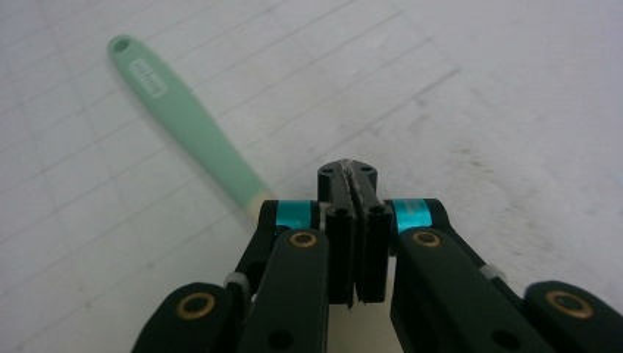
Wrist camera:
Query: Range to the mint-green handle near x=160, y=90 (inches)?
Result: 5.5 inches
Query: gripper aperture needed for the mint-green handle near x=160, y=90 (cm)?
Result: 1.7 centimeters
